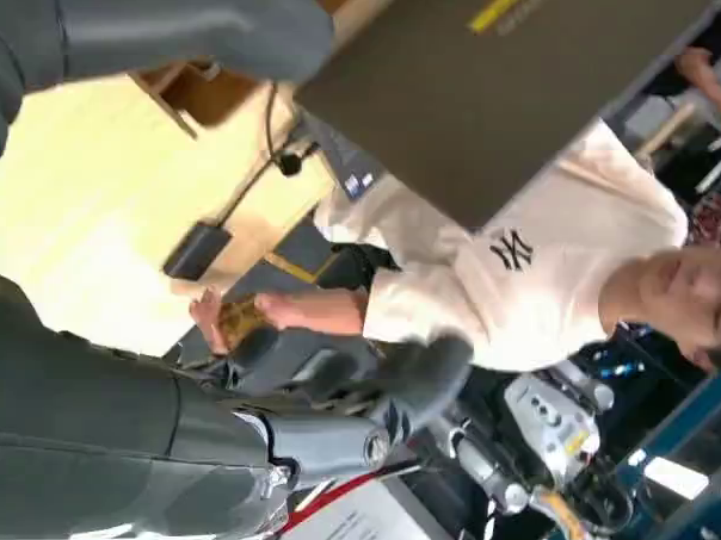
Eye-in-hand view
Quick one: depth of the spot at column 44, row 205 (centimeters)?
Approx. 40.4 centimeters

Which is at less depth: the spot at column 20, row 223 or the spot at column 119, row 221?
The spot at column 20, row 223

depth of the spot at column 506, row 446
I need it in centimeters.
Approx. 202.1 centimeters

How far back from the lens is the spot at column 11, row 209 (centimeters)?
Approx. 38.4 centimeters

distance from camera to the spot at column 387, row 41 (centimeters)?
Approx. 48.8 centimeters

